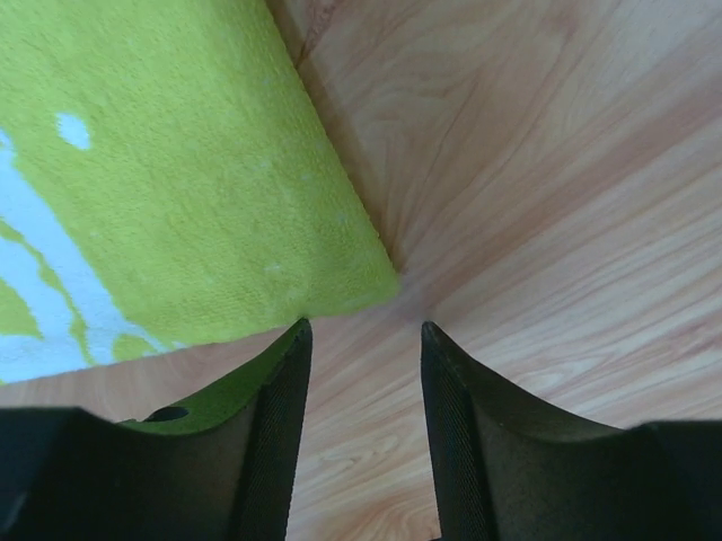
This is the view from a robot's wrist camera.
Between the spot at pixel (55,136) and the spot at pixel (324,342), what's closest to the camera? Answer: the spot at pixel (55,136)
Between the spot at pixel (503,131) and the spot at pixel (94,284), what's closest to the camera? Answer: the spot at pixel (503,131)
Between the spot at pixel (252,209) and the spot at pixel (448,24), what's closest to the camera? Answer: the spot at pixel (448,24)
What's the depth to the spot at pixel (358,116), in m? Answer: 0.111m
